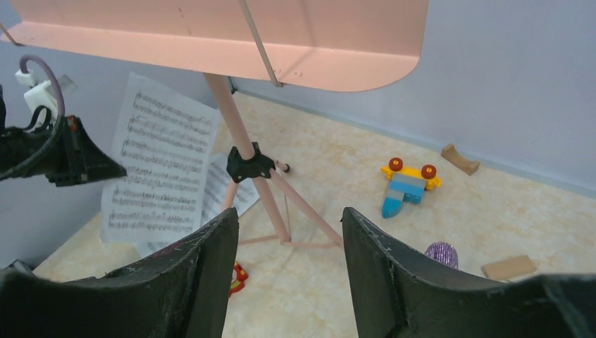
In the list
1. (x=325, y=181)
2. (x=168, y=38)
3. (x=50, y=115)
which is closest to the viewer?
(x=168, y=38)

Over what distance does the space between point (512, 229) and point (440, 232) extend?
0.412 feet

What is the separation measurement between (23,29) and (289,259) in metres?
0.49

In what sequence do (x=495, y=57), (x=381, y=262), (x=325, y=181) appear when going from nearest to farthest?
(x=381, y=262) → (x=495, y=57) → (x=325, y=181)

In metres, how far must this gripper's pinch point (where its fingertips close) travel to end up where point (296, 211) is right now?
0.51

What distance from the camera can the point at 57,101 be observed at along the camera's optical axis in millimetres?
407

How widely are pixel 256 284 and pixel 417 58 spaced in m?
0.51

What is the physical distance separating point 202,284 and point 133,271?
2.2 cm

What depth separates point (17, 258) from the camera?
694 millimetres

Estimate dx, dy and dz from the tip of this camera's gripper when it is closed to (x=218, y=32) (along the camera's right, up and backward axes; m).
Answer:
(-0.046, 0.108, -0.043)

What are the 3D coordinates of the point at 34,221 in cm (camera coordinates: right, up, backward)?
(-61.3, -11.7, -69.7)

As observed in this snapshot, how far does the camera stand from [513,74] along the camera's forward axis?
0.52 meters

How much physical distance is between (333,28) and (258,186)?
302mm

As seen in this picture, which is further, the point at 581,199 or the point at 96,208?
the point at 96,208

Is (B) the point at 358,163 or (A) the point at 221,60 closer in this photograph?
(A) the point at 221,60

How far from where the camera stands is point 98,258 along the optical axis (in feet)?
2.16

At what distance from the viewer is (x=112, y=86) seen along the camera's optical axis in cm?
73.3

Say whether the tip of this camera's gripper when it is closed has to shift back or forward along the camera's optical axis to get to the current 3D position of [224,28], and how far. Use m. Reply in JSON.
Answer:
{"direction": "forward", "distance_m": 0.038}

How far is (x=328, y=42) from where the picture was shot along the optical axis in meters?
0.16

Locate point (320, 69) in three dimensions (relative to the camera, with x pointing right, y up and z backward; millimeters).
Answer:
(11, 52, -157)

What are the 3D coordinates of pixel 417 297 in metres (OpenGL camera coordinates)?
(0.024, -0.025, -0.060)

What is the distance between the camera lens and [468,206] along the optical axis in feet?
1.94

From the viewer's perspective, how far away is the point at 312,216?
429 mm

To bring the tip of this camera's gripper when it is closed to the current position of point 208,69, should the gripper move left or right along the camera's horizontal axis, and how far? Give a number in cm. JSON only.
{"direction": "left", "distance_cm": 4.9}

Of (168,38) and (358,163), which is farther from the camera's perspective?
(358,163)

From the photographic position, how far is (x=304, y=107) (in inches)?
34.88

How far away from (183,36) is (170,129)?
0.40m
